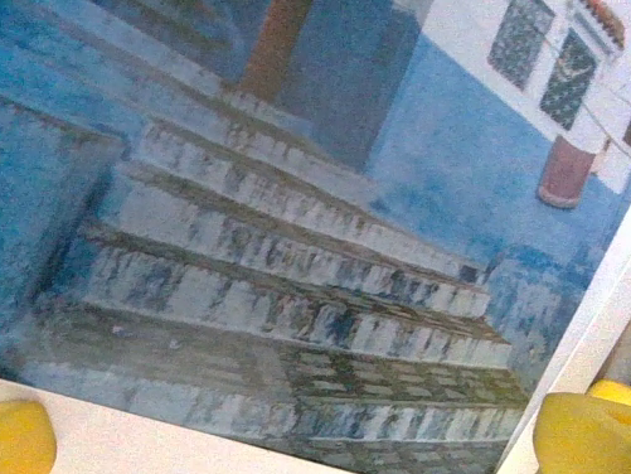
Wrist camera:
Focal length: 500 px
Of the spot at (344,405) and the spot at (47,295), the shallower in depth is the spot at (47,295).
The depth of the spot at (87,211) is three inches.
As far as I can tell, the spot at (270,18) is three inches from the camera.
